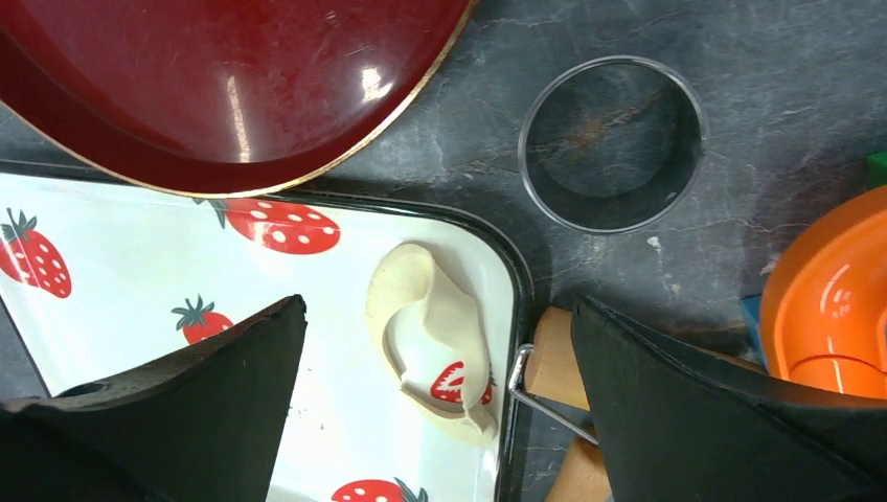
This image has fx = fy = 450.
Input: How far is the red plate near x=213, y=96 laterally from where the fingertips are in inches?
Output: 4.2 left
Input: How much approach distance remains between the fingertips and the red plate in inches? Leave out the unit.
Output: 4.4
